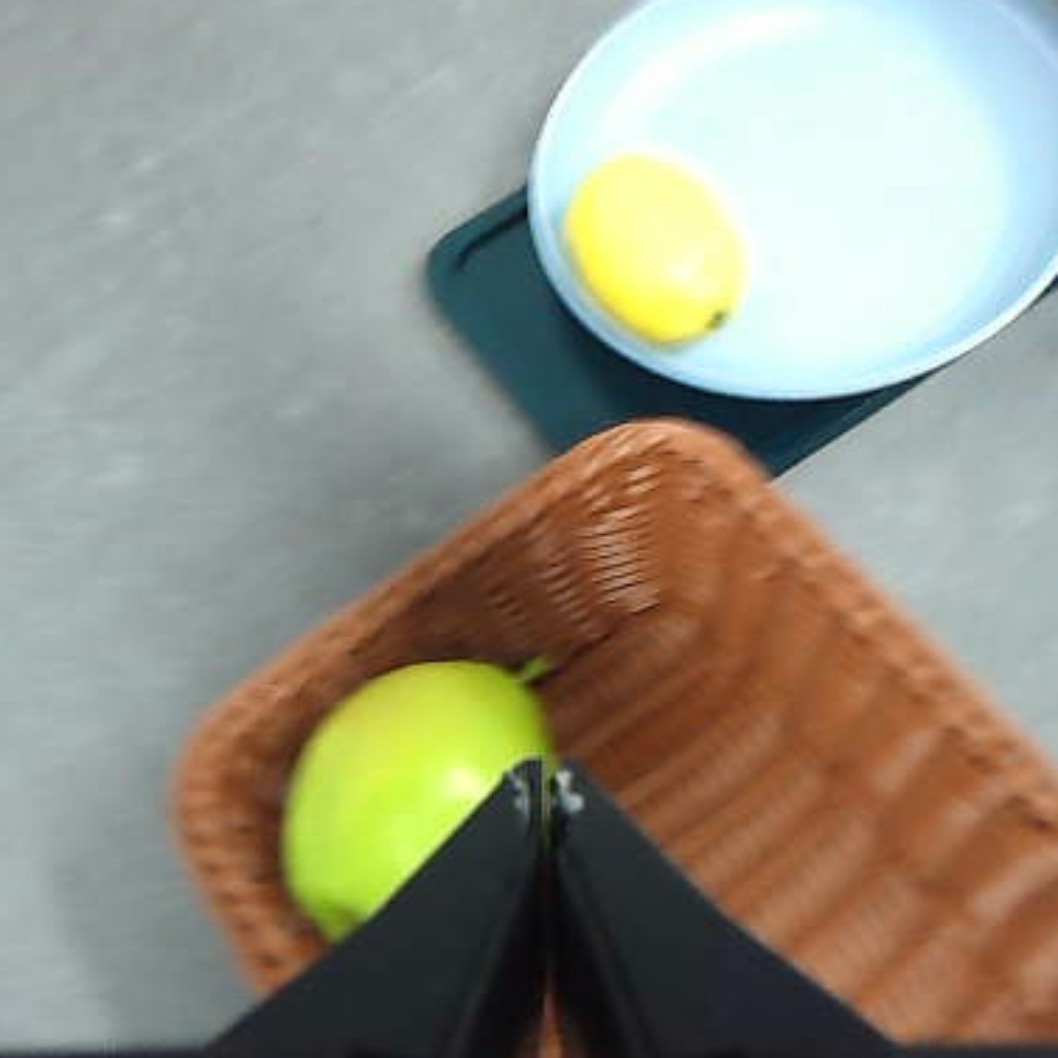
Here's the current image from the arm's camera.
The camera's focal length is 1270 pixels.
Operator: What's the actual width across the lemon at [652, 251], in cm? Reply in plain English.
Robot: For the lemon at [652, 251], the width is 7.1 cm.
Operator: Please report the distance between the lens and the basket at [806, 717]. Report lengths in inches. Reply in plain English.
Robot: In camera coordinates, the basket at [806, 717] has a depth of 15.6 in.
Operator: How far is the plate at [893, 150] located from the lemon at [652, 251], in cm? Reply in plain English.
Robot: Measured in 3D, the distance from the plate at [893, 150] to the lemon at [652, 251] is 13.4 cm.
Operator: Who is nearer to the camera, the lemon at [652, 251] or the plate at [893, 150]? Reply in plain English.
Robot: Of the lemon at [652, 251] and the plate at [893, 150], the shallower in depth is the lemon.
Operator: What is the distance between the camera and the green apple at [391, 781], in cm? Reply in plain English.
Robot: Along the camera's viewing axis, the green apple at [391, 781] is 33.3 cm out.
